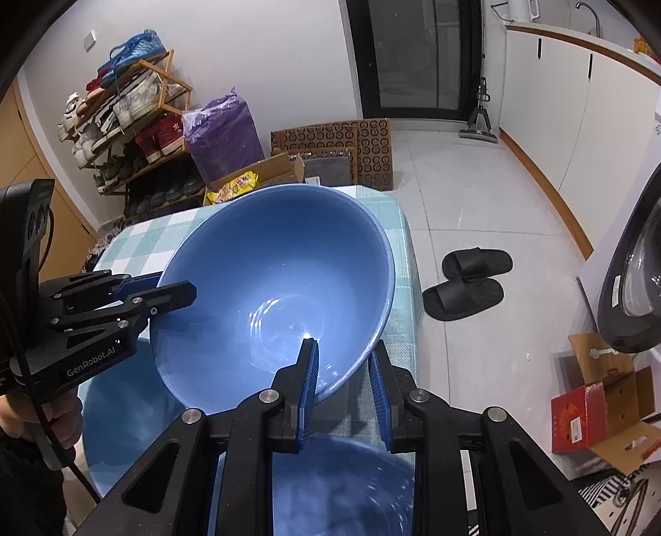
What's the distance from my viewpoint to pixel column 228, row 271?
21.3 cm
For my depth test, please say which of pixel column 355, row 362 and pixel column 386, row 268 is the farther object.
pixel column 386, row 268
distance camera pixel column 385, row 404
7.5 cm
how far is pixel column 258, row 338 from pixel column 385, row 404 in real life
15.4 cm
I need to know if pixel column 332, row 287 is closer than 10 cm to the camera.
no
